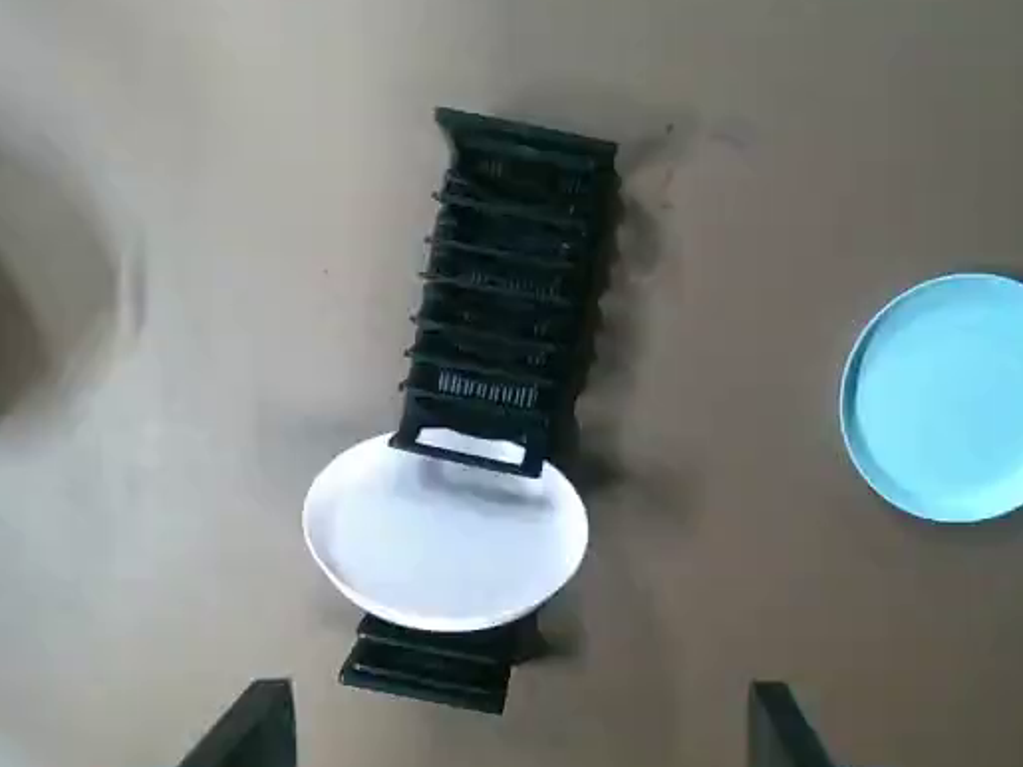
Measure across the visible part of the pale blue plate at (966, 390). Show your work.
Physical span ≈ 18.5 cm
Edges: (966, 275), (966, 521)
Span in the image = 521 - 275 = 246 px
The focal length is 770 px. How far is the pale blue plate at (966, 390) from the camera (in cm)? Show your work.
Distance = focal length × physical span / span in the image = 770 × 18.5 / 246 = 57.9 cm
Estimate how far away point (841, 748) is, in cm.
62.3
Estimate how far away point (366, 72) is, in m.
0.56
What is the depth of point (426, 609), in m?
0.45
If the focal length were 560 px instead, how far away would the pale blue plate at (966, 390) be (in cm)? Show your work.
Distance = focal length × physical span / span in the image = 560 × 18.5 / 246 = 42.1 cm
